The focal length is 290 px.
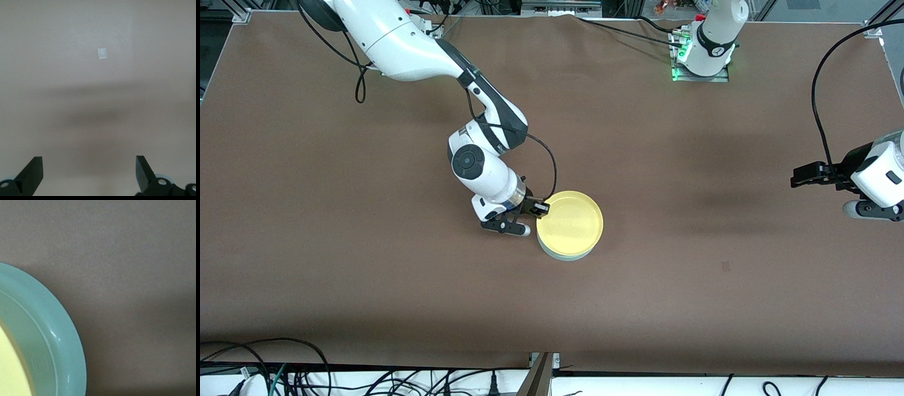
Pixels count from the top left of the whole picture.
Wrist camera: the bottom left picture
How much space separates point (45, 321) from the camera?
0.209 m

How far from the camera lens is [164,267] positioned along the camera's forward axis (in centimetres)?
19.8

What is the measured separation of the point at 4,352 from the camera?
0.524 feet

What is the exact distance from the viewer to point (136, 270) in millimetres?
202

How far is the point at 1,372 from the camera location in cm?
16.2

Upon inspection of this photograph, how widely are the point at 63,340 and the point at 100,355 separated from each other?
2.8 cm

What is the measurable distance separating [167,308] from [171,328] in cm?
1.3

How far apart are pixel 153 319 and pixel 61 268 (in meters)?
0.074

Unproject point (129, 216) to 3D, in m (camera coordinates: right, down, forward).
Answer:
(0.020, -0.053, 0.201)

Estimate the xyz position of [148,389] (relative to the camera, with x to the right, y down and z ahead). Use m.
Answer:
(0.035, 0.064, 0.204)

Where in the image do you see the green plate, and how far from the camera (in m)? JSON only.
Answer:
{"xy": [53, 355], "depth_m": 0.207}

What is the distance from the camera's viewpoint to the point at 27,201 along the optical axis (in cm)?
21.4

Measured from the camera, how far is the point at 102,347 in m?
0.208

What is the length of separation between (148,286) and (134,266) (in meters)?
0.016

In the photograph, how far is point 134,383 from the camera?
206 millimetres
